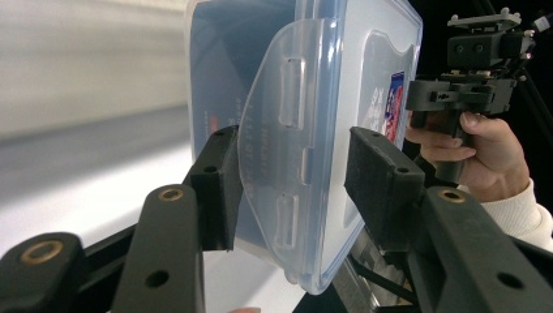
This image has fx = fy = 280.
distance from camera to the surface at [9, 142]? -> 20.6 centimetres.
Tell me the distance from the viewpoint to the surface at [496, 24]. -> 26.0 centimetres.
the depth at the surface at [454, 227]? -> 6.2 centimetres.
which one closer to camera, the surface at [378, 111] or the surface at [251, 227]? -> The surface at [251, 227].
